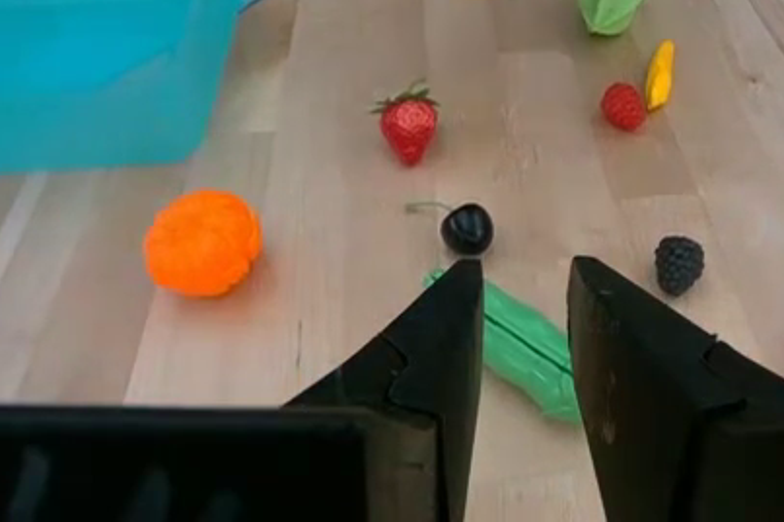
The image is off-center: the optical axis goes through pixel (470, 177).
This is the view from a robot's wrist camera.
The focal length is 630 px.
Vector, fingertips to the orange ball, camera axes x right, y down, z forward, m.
(-0.128, 0.008, 0.168)

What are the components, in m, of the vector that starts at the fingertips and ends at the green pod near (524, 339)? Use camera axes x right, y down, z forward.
(0.011, 0.046, 0.143)

